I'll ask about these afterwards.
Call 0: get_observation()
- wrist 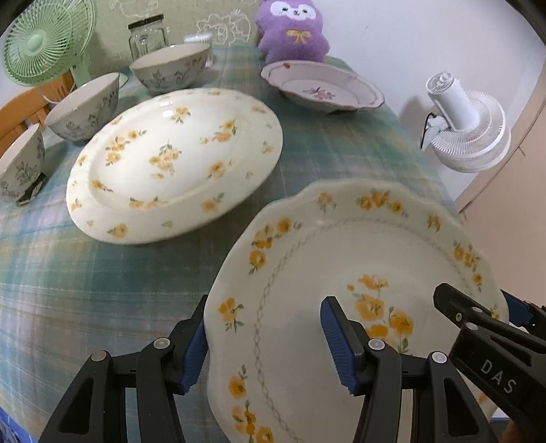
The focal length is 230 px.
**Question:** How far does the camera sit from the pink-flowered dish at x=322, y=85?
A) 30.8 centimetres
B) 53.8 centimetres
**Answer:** A

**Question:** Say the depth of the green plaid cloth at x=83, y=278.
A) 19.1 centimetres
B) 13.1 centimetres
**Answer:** B

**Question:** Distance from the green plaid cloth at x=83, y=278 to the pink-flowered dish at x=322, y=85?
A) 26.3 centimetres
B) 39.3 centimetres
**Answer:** B

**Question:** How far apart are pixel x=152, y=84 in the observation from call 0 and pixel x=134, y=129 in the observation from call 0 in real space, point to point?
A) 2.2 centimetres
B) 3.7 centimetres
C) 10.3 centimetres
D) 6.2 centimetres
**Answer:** C

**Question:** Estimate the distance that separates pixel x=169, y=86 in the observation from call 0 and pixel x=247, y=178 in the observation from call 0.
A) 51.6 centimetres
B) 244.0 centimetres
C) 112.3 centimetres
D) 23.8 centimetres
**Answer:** D

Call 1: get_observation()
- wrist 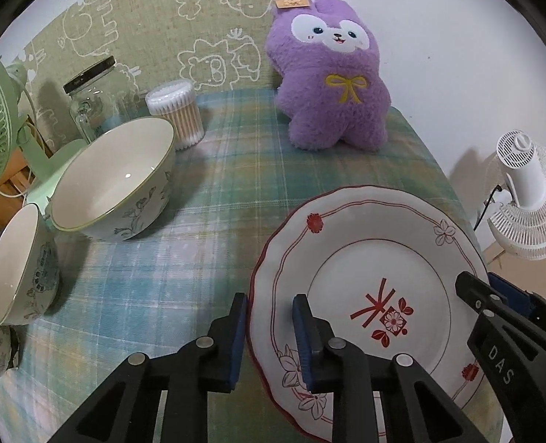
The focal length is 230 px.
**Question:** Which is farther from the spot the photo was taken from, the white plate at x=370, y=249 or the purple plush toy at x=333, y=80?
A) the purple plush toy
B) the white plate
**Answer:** A

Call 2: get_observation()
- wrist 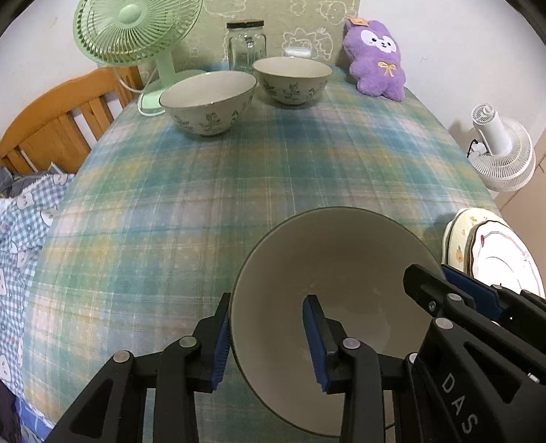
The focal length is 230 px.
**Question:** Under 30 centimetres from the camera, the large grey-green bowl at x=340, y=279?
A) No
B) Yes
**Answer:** B

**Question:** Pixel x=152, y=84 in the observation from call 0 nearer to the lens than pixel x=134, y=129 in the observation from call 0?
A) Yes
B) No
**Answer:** B

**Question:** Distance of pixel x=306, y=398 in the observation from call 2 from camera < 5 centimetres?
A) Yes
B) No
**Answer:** B

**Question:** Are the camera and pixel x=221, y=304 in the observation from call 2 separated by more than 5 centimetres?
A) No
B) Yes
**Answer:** B

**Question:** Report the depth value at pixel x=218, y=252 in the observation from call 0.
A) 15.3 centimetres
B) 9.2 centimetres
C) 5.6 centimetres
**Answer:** A

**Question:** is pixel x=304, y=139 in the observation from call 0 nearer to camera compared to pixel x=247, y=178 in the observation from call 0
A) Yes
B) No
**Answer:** B

